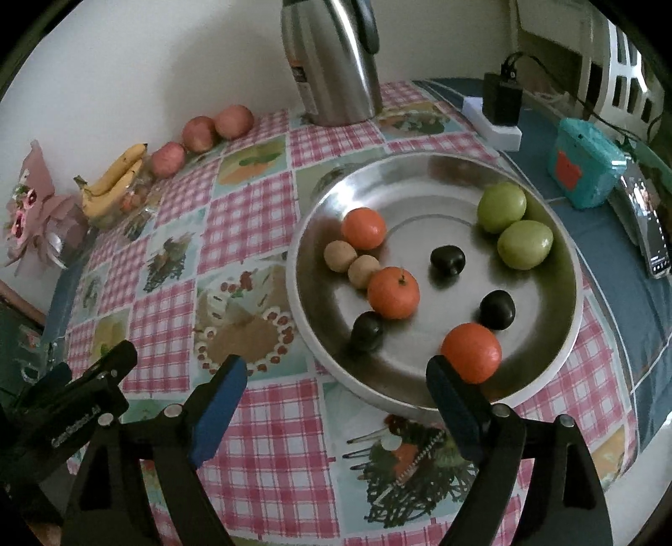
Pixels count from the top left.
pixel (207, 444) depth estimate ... 6 centimetres.
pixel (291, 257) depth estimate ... 19 centimetres.
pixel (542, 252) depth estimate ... 15 centimetres.
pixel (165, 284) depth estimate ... 26 centimetres.
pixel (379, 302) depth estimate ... 17 centimetres.
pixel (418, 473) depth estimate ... 13 centimetres.
